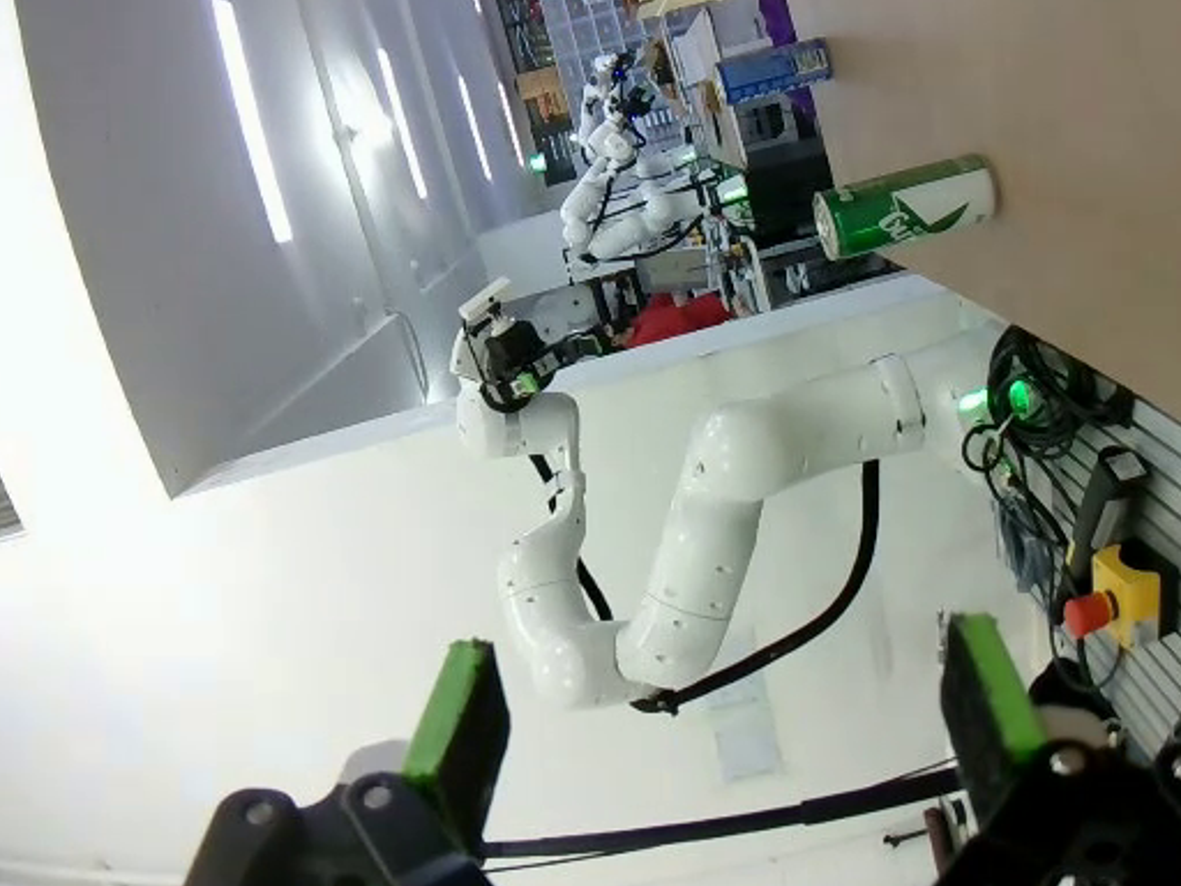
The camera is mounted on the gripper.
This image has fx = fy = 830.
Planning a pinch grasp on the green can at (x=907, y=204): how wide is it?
about 0.049 meters
